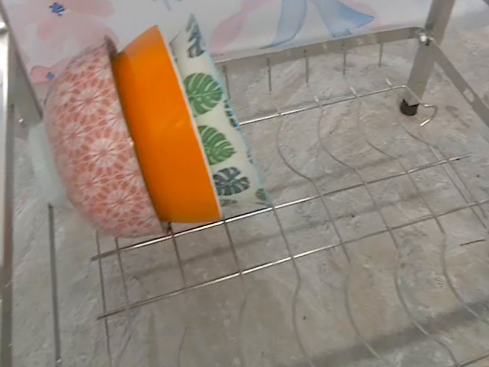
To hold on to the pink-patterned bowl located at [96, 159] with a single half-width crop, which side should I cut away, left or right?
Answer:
right
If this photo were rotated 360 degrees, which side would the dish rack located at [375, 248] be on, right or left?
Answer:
right
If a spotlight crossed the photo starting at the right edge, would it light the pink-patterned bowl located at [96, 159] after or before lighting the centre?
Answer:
after
